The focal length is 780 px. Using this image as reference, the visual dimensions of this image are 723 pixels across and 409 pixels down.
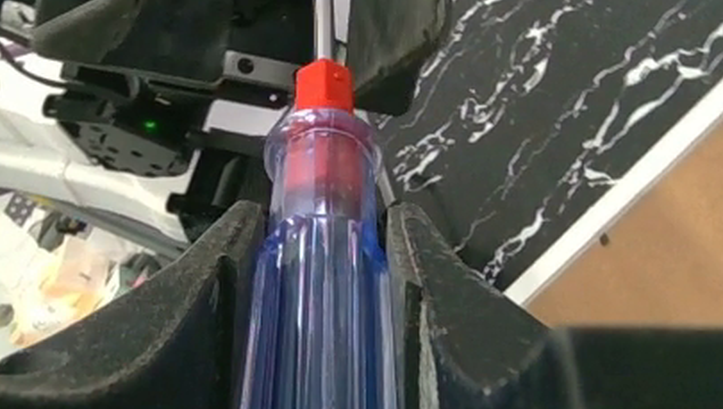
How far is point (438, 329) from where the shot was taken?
86mm

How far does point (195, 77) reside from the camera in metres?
0.250

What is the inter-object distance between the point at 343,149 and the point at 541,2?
0.436m

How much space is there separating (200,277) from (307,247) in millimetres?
25

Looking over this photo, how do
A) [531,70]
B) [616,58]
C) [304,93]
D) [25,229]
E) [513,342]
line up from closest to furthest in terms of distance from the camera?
[513,342] → [304,93] → [616,58] → [531,70] → [25,229]

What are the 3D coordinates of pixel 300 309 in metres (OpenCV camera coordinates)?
(-0.009, 0.015, 0.117)

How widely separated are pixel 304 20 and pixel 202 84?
0.172 ft

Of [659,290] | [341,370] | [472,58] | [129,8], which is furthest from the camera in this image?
[472,58]

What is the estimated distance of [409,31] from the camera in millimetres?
214

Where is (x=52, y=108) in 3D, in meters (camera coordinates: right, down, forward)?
(-0.158, -0.050, 0.393)

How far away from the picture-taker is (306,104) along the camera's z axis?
0.516 ft

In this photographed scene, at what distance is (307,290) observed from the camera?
11.9 centimetres

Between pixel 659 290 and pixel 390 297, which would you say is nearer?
pixel 390 297

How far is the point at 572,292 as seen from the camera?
39.5cm

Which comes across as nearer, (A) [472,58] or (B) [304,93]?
(B) [304,93]

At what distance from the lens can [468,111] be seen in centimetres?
55.8

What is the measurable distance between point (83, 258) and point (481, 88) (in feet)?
2.251

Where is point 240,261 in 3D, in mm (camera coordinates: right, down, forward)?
(-18, 8, 114)

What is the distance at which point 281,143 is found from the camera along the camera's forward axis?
148 mm

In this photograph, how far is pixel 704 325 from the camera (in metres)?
0.342

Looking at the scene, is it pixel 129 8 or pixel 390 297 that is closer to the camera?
pixel 390 297

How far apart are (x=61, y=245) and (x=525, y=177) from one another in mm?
769
